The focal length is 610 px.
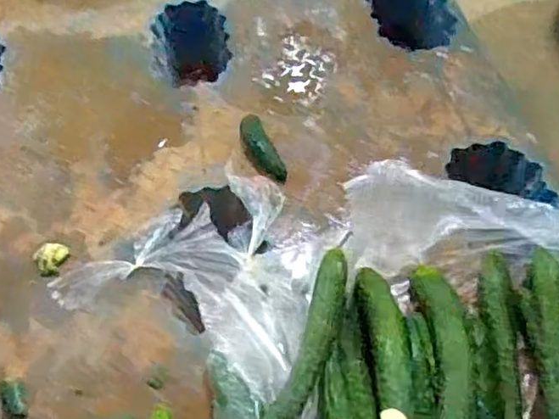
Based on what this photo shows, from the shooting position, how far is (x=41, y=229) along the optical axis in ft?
2.912

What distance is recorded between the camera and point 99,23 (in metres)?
1.185

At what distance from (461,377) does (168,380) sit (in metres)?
0.342

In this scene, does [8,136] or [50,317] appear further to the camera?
[8,136]

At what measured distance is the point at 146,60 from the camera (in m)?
1.092

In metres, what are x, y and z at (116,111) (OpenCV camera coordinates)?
(-0.270, -0.162, 1.015)

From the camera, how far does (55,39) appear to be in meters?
1.136

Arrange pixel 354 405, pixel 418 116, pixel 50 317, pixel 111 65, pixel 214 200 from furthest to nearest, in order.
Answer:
pixel 111 65
pixel 418 116
pixel 214 200
pixel 50 317
pixel 354 405

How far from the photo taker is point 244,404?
628mm

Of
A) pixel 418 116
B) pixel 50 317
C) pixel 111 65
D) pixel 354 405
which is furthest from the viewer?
pixel 111 65

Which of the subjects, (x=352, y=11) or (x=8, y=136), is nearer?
(x=8, y=136)

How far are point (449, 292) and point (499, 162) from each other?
280 mm

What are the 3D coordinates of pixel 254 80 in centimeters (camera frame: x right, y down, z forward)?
(-4.2, -22.0, 104.2)

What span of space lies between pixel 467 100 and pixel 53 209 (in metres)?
0.668

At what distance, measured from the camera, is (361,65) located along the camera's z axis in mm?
1041

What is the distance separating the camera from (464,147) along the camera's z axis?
0.927 meters

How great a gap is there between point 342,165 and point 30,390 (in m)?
0.517

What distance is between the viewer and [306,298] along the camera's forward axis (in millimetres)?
682

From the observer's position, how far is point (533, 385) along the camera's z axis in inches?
27.17

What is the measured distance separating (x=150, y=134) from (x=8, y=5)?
83.7 centimetres

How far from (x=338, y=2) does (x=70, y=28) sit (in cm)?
50.9

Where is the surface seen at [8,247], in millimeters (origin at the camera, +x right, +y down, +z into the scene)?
(-382, 53, 862)

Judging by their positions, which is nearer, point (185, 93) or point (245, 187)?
point (245, 187)
